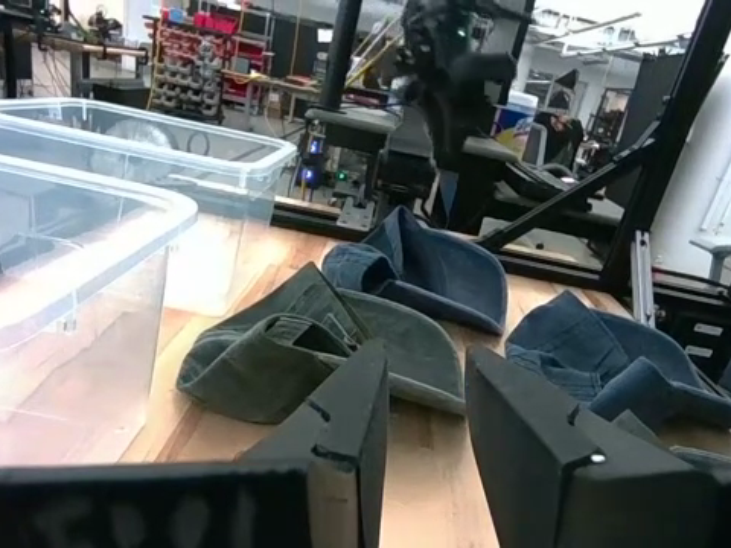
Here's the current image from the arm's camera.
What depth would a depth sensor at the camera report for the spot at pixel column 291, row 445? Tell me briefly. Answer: That's 63mm.
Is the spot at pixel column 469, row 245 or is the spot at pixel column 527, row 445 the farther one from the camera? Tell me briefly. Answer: The spot at pixel column 469, row 245.
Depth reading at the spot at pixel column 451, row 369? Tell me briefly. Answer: It's 380mm away.
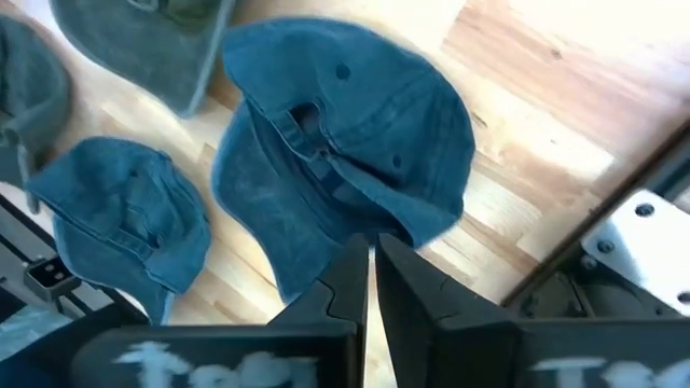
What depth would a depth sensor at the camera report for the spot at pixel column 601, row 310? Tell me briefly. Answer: That's 182mm.
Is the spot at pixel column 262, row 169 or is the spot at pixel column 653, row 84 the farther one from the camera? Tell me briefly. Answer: The spot at pixel column 262, row 169.
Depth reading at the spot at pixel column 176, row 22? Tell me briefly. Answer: It's 289mm away.
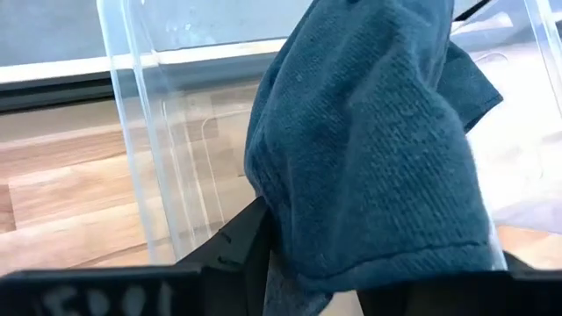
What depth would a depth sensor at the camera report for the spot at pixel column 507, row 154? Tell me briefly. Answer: That's 375mm.
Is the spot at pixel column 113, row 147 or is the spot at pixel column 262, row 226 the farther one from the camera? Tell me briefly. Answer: The spot at pixel column 113, row 147.
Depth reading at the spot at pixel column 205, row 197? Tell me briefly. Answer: It's 266mm away.
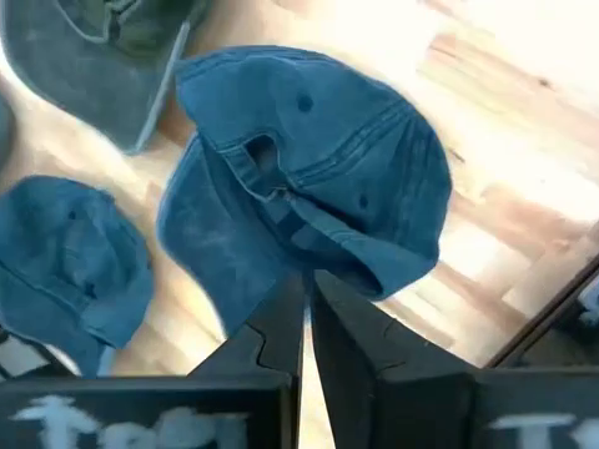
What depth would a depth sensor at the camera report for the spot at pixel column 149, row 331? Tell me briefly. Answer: That's 401mm.
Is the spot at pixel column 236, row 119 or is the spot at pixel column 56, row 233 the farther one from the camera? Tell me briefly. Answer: The spot at pixel column 56, row 233.
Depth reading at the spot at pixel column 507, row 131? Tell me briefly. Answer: It's 252mm away.
